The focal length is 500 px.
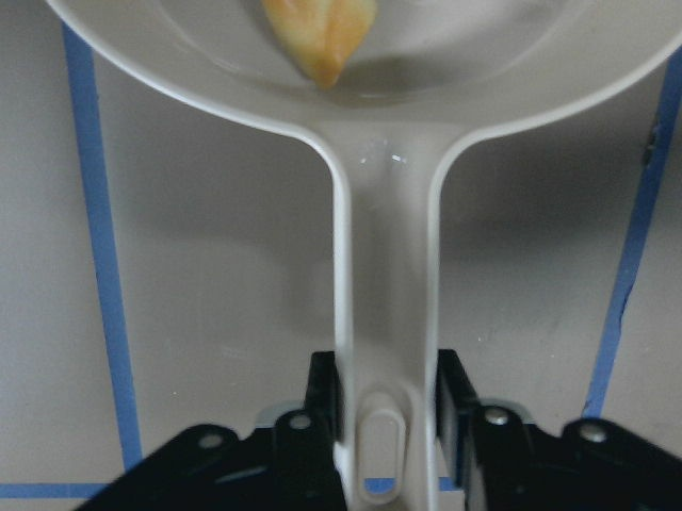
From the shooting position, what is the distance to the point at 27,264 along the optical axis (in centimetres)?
21.5

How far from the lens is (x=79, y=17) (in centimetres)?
14.2

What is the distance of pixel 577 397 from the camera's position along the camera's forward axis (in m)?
0.257

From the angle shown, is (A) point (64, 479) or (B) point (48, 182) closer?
(B) point (48, 182)

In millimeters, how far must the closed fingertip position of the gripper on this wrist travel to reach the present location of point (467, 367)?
101

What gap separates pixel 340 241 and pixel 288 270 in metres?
0.080

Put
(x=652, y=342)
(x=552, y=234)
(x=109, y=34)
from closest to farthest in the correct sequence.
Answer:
(x=109, y=34) → (x=552, y=234) → (x=652, y=342)

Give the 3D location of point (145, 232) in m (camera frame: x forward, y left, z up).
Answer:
(0.214, 0.087, 0.009)

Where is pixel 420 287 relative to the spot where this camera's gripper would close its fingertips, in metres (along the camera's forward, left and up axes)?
(-0.008, -0.010, 0.028)

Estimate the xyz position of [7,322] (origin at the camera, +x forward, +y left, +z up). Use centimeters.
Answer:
(22.3, 15.4, -3.1)

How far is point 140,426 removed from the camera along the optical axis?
9.69 inches

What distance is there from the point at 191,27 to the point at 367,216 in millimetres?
101

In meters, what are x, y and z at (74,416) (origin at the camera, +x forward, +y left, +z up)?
(0.242, 0.134, -0.079)

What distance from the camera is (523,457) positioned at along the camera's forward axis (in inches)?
3.62

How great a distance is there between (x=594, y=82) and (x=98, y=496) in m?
0.172

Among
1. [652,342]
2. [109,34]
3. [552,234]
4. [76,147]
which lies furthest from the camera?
[652,342]

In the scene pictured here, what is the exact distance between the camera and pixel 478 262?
228mm

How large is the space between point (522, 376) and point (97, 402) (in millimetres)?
209

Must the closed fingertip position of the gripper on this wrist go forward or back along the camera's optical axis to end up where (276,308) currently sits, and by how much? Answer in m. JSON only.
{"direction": "forward", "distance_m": 0.070}

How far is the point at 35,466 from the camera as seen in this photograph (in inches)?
9.85

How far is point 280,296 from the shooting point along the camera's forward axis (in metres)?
0.227

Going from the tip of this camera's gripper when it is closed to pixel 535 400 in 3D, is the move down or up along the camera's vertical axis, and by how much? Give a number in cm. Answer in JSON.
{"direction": "down", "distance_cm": 3.7}

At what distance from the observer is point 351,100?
7.87 inches

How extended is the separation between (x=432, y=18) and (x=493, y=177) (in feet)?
0.227

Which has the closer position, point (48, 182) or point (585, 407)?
point (48, 182)

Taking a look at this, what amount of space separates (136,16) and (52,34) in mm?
43

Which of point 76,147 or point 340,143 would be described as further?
point 76,147
